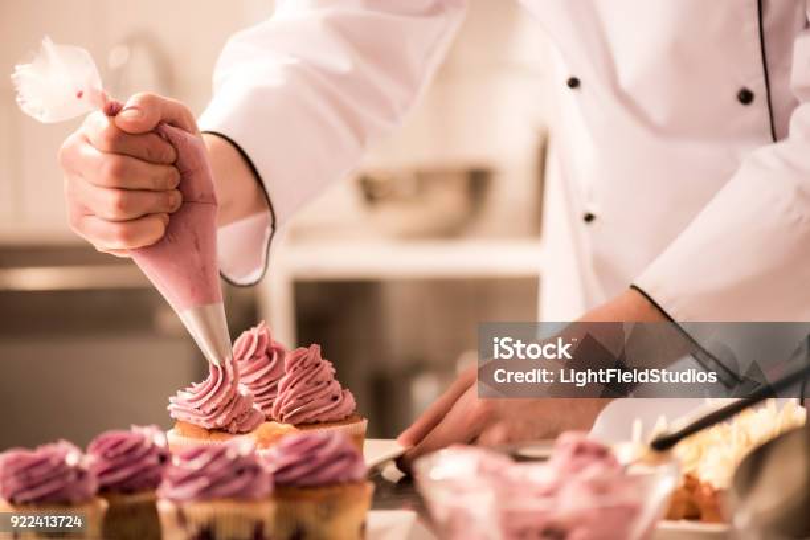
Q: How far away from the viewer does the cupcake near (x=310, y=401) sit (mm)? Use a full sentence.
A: Along the camera's viewing axis, the cupcake near (x=310, y=401) is 1188 mm out.
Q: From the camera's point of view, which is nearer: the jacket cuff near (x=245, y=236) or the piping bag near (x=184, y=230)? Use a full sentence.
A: Between the jacket cuff near (x=245, y=236) and the piping bag near (x=184, y=230), the one more in the foreground is the piping bag.
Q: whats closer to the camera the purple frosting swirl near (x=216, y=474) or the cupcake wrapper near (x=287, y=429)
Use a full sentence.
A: Of the cupcake wrapper near (x=287, y=429) and the purple frosting swirl near (x=216, y=474), the one nearer the lens is the purple frosting swirl.
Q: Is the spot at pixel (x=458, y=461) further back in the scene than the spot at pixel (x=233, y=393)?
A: No.
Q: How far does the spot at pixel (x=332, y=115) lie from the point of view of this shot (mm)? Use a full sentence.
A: The spot at pixel (x=332, y=115) is at a depth of 1399 mm.
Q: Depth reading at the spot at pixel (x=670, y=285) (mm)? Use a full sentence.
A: The range from the camera to the spot at pixel (x=670, y=285) is 1198 mm.
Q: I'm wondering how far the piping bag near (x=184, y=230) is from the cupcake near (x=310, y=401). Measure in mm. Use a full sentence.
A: Taking depth into account, the cupcake near (x=310, y=401) and the piping bag near (x=184, y=230) are 172 mm apart.
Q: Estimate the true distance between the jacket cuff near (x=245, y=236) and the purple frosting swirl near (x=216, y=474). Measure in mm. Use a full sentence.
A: In the real scene, the jacket cuff near (x=245, y=236) and the purple frosting swirl near (x=216, y=474) are separated by 427 mm, point to point.
